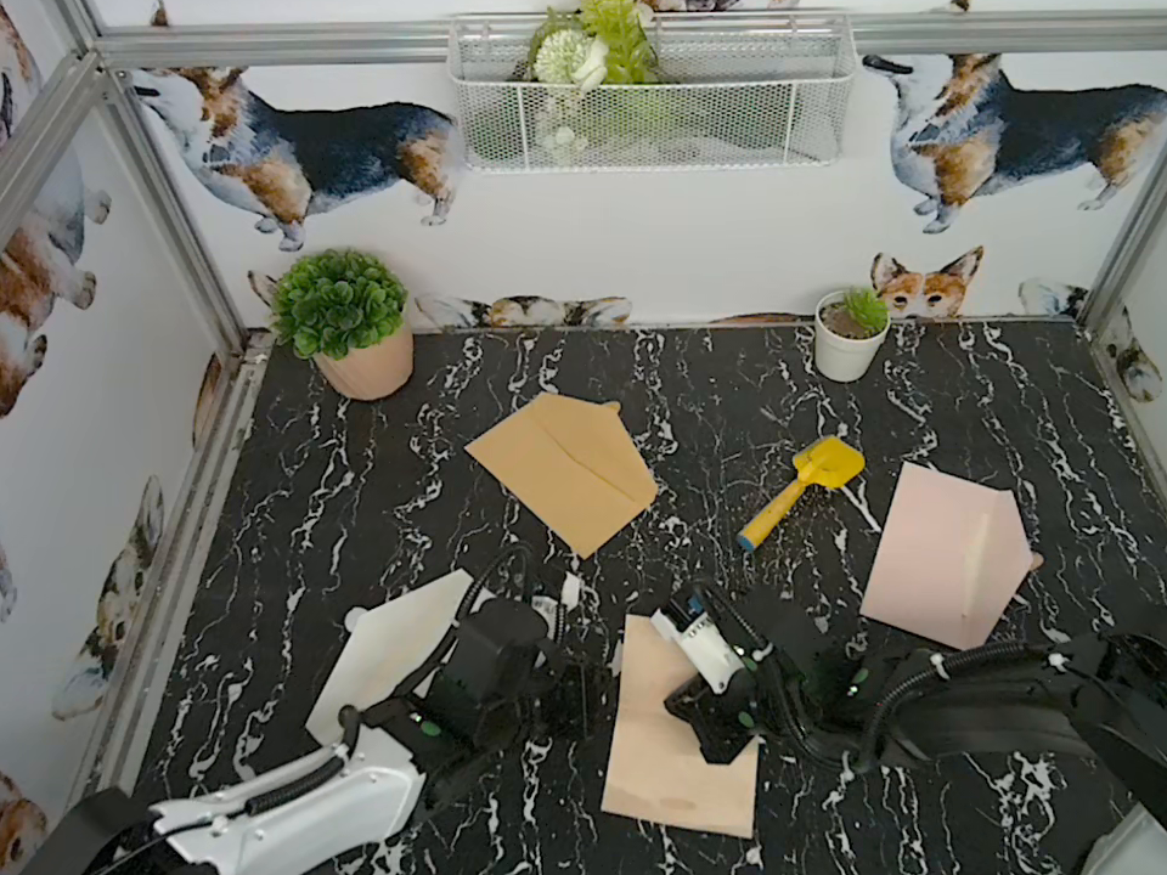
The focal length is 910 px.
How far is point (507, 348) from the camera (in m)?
1.226
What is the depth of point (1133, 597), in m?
0.984
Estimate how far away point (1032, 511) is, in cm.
105.1
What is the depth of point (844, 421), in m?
1.142
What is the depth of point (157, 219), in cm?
107.6
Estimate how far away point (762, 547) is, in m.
1.017
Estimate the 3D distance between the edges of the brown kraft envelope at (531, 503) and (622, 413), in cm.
15.5
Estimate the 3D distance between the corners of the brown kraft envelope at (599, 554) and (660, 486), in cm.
10.7
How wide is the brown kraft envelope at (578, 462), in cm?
21.0
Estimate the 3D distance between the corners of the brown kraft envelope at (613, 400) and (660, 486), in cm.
12.6
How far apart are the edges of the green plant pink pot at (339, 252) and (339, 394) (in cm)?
17.8
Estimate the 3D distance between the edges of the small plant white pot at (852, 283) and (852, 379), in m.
0.126
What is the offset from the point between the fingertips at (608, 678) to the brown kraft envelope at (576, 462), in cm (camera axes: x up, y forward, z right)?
19.4, 22.1, -4.3
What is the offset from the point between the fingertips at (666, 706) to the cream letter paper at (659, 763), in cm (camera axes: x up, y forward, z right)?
-5.0, -1.5, -0.8
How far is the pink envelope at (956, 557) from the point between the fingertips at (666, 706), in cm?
37.0
